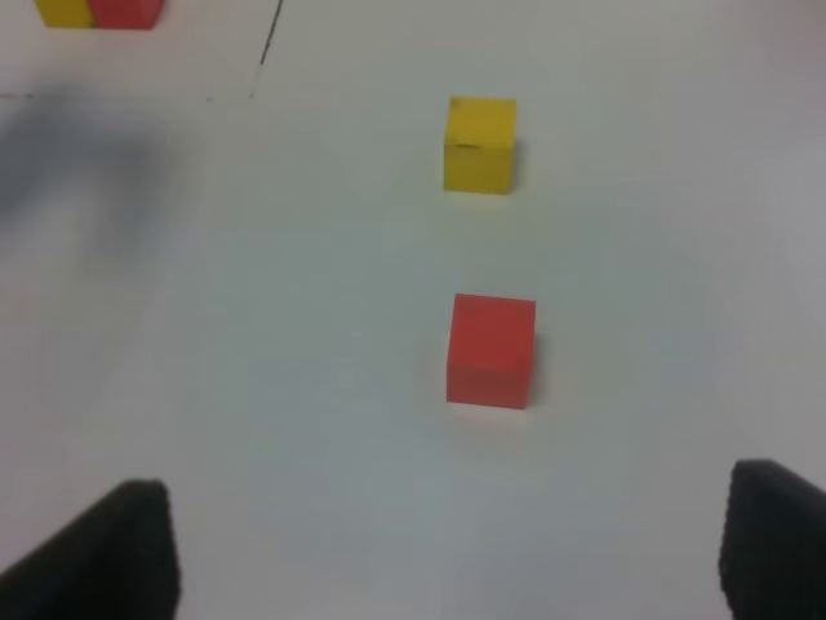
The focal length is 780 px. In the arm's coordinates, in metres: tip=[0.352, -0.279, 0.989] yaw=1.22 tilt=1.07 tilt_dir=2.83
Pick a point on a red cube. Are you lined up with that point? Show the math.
Red cube: pixel (491, 349)
Going straight down, the gripper lands: below the picture
Error right in the picture ≈ 0.028 m
Error up in the picture ≈ 0.166 m
Picture right, in the arm's axes = (cos(yaw), sin(yaw)) = (cos(1.22), sin(1.22)) = (0.344, 0.939)
Picture up, in the arm's axes = (-sin(yaw), cos(yaw)) = (-0.939, 0.344)
Move = error right · picture right + error up · picture up = 0.028 · (0.344, 0.939) + 0.166 · (-0.939, 0.344) = (-0.146, 0.083) m
New position = tip + move = (0.352, -0.279) + (-0.146, 0.083) = (0.206, -0.196) m
Distance to move = √((-0.146)² + 0.083²) = 0.168 m
Lined up (within 0.02 m)? 0.168 ≥ 0.02, so no
